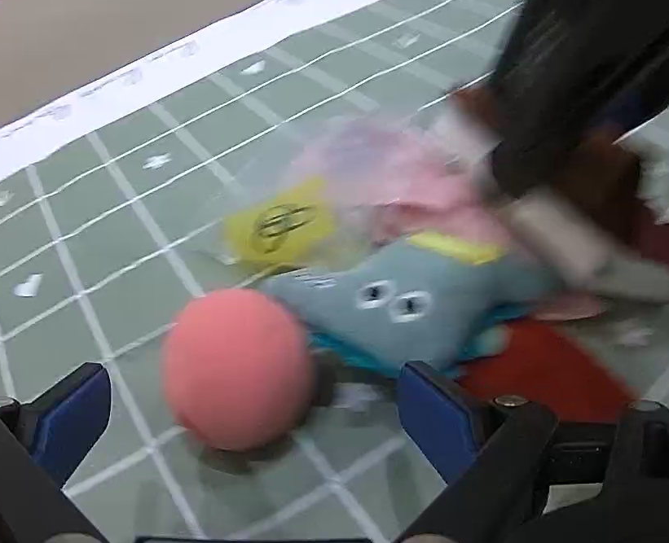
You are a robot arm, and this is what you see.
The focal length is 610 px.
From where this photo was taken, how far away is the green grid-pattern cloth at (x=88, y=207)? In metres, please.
Maybe 0.310 m.

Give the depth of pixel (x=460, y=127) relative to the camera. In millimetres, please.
Estimated at 199 mm.

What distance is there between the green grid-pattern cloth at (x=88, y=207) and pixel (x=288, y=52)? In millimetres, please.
Close to 177 mm.

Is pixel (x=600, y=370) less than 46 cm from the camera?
Yes.

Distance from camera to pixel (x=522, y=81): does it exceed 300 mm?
No.

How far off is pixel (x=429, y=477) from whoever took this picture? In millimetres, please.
Looks like 183 mm.

